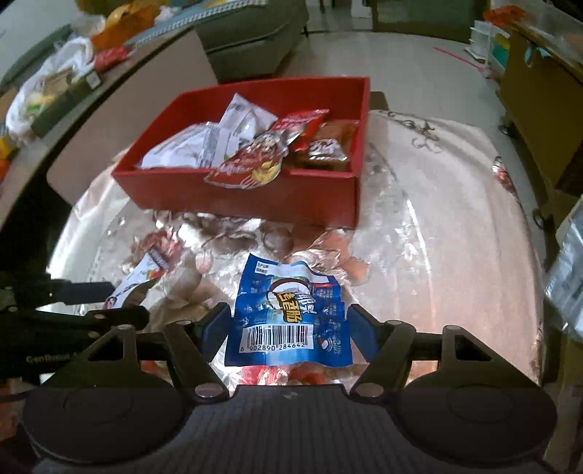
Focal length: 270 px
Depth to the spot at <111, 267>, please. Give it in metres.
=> 0.286 m
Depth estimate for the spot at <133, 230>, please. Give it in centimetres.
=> 30.7 cm
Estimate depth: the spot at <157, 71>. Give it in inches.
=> 18.8 in
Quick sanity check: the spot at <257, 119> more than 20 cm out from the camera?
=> yes
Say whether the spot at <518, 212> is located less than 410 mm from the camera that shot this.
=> yes
